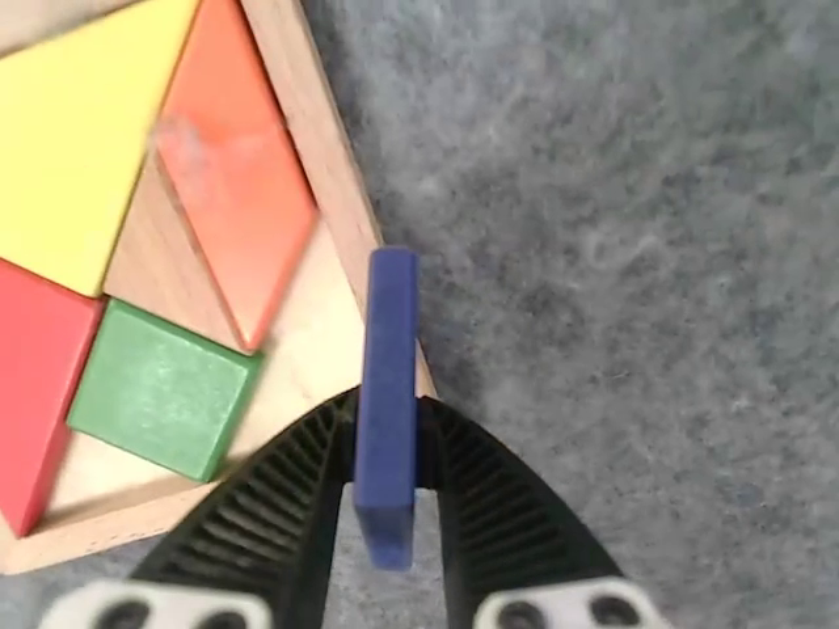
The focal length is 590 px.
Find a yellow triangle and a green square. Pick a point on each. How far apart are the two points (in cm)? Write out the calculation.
Yellow triangle: at (78, 130), depth ≈ 12.7 cm
Green square: at (165, 389), depth ≈ 14.2 cm
Offset in the image plane ≈ 5.9 cm
Depth offset = 14.2 - 12.7 = 1.5 cm
Straight-line distance = √(offset in the image plane² + depth offset²) = √(5.9² + 1.5²) = 6.1 cm
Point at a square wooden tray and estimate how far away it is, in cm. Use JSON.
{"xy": [334, 171], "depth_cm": 12.7}
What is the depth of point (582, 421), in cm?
14.7
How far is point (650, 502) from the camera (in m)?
0.15
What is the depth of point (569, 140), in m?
0.13
